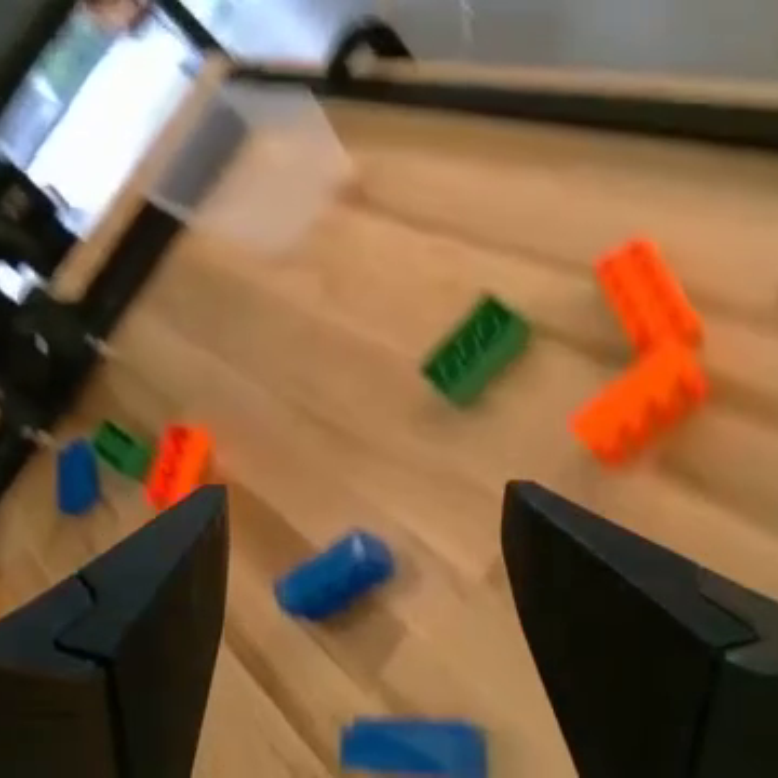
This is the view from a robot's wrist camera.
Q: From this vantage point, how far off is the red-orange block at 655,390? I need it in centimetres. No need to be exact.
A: Looks like 33 centimetres.
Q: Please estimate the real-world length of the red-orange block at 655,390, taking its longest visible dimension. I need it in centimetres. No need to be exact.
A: Probably 6 centimetres.
